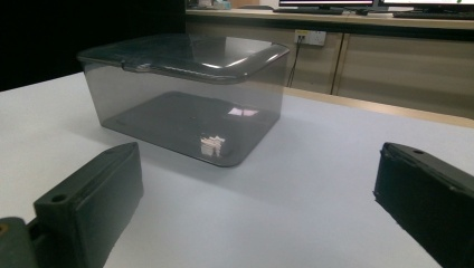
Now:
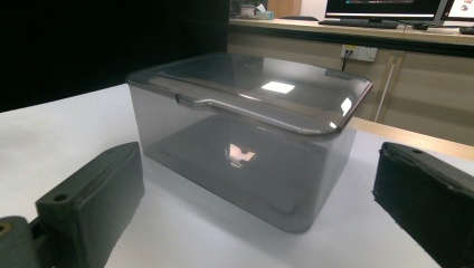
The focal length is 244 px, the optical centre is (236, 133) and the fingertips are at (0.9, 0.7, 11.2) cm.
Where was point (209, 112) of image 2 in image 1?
[151, 74]
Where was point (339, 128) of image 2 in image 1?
[248, 75]
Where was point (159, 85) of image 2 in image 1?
[107, 57]
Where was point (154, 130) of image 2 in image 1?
[110, 103]
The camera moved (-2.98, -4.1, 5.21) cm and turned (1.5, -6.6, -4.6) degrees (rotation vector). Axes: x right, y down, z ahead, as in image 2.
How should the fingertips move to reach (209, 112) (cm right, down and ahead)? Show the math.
Same point in image 1: (151, 74)
Lens distortion: small
With the camera's turn undone = (151, 74) rotated by (-1.5, 6.6, 4.6) degrees = (186, 77)
Parallax in y = 77 - 112 = -35 px
Pixels from centre = 77 - 133 = -56 px
Depth = (focal length * move down - pixels from centre * move ahead) / parallax = (244 * (-4.1) - (-56) * 5.21) / (-35) = (-1000.4 - (-291.76)) / (-35) = -708.64 / (-35) = 20.2 cm
Right of the camera = (x - centre x) * depth / focal length = (209 - 236) * 20.2 / 244 = -2.2 cm
Down from the camera = (y - centre y) * depth / focal length = (112 - 133) * 20.2 / 244 = -1.7 cm
Offset = (right, down, depth) - fingertips = (-2.2, -1.7, 20.2) - (0.9, 0.7, 11.2) = (-3.1, -2.4, 9.0) cm
Between the fingers? no
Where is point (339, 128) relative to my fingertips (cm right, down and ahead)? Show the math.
Same point in image 1: (248, 75)
Lens distortion: small
With the camera's turn undone = (248, 75) rotated by (-1.5, 6.6, 4.6) degrees = (281, 83)
Parallax in x = 281 - 339 = -58 px
Pixels from centre = 281 - 236 = 45 px
Depth = (focal length * move right - pixels from centre * move ahead) / parallax = (244 * (-2.98) - 45 * 5.21) / (-58) = (-727.12 - 234.45) / (-58) = -961.57 / (-58) = 16.6 cm
Right of the camera = (x - centre x) * depth / focal length = (339 - 236) * 16.6 / 244 = 7.0 cm
Down from the camera = (y - centre y) * depth / focal length = (128 - 133) * 16.6 / 244 = -0.3 cm
Offset = (right, down, depth) - fingertips = (7.0, -0.3, 16.6) - (0.9, 0.7, 11.2) = (6.1, -1.0, 5.4) cm
Between the fingers? no
